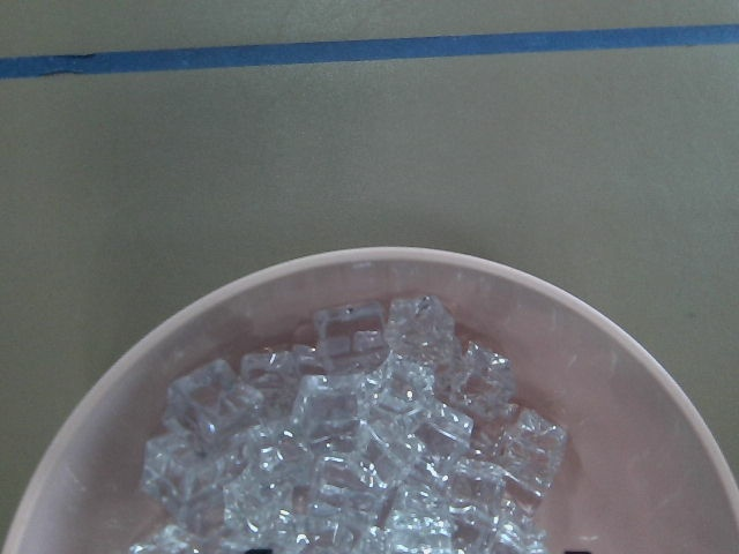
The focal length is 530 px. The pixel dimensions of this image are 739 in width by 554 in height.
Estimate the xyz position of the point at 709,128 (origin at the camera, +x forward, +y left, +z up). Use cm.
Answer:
(26.6, -16.9, 7.3)

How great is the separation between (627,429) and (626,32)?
20.2 centimetres

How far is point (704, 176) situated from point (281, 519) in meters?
0.25

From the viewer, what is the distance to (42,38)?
9.69 inches

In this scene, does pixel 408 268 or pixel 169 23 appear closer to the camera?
pixel 408 268

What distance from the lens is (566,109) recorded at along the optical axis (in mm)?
261

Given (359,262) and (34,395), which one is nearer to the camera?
(359,262)

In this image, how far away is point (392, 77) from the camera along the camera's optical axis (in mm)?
256

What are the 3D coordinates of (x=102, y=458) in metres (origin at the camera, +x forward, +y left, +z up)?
(0.154, 0.078, -0.053)

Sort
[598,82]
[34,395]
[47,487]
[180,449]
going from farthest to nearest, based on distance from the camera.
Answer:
[598,82] → [34,395] → [180,449] → [47,487]

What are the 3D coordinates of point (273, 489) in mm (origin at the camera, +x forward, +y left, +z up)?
(185, 34, -74)

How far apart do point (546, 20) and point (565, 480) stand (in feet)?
0.70

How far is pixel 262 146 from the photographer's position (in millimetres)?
249

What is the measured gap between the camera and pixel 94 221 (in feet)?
0.79

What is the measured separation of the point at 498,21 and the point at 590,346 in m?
0.18

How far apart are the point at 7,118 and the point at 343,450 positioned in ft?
0.69

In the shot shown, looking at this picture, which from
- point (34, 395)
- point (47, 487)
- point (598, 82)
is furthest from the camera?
point (598, 82)

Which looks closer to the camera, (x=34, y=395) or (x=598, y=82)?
(x=34, y=395)

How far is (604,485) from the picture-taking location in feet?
0.64

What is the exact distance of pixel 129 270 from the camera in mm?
239

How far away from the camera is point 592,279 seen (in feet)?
0.83

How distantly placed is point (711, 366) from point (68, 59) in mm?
335

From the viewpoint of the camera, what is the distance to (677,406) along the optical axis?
0.489 feet
